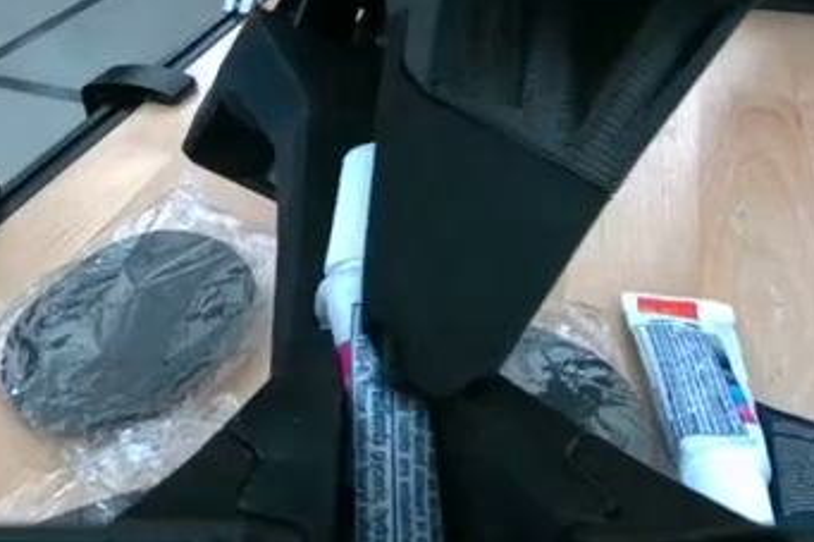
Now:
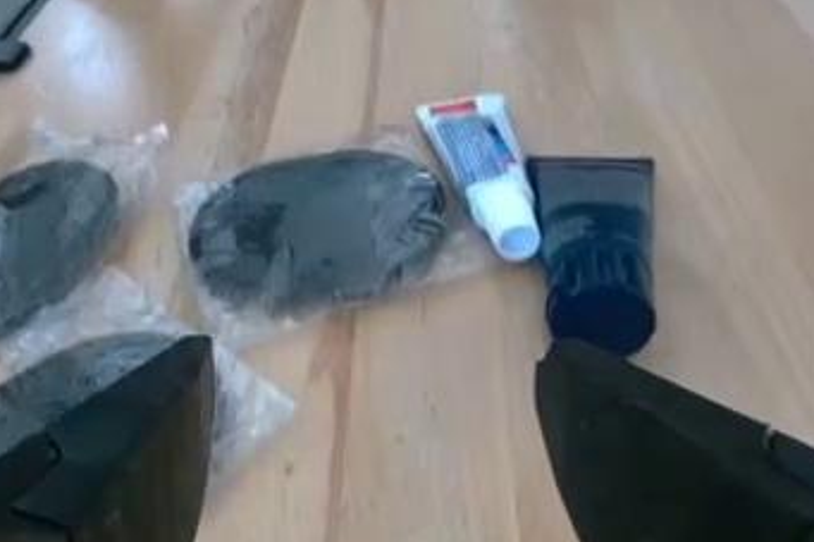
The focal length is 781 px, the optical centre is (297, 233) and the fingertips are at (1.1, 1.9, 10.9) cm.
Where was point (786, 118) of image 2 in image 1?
out of view
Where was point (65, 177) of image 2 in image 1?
[200, 259]
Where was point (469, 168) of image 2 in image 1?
[689, 407]
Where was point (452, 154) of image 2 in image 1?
[666, 376]
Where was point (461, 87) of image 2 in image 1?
[678, 279]
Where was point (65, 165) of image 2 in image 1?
[203, 243]
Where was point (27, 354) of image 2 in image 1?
[107, 477]
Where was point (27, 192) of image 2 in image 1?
[155, 263]
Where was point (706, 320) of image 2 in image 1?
out of view
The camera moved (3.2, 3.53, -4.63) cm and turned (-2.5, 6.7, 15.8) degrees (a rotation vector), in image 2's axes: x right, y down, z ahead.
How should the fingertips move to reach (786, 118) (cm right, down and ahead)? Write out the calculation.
Same point in image 1: out of view, so can't triangulate
Estimated depth: about 30.0 cm
Right of the camera: about 19.0 cm
Down from the camera: about -4.5 cm
From the fingertips = (right, down, depth) - fingertips = (19.0, -4.5, 30.0) - (1.1, 1.9, 10.9) = (17.9, -6.4, 19.1) cm
If I closed now, would that point be between the fingertips? no
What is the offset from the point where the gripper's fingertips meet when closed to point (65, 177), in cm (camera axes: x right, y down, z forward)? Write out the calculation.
Same point in image 1: (200, 259)
Lens distortion: small
Without the rotation = (200, 259) rotated by (2.5, -6.7, -15.8) degrees = (113, 264)
Disparity in y = 264 - 177 = 87 px
Pixels from centre = 264 - 233 = 31 px
Depth = (focal length * move down - pixels from centre * move ahead) / disparity = (781 * 3.53 - 31 * (-4.63)) / 87 = (2756.93 - (-143.53)) / 87 = 2900.46 / 87 = 33.3 cm
Right of the camera = (x - centre x) * depth / focal length = (65 - 297) * 33.3 / 781 = -9.9 cm
Down from the camera = (y - centre y) * depth / focal length = (177 - 233) * 33.3 / 781 = -2.4 cm
From the fingertips = (right, down, depth) - fingertips = (-9.9, -2.4, 33.3) - (1.1, 1.9, 10.9) = (-11.0, -4.3, 22.4) cm
If I closed now, would that point be between the fingertips? no
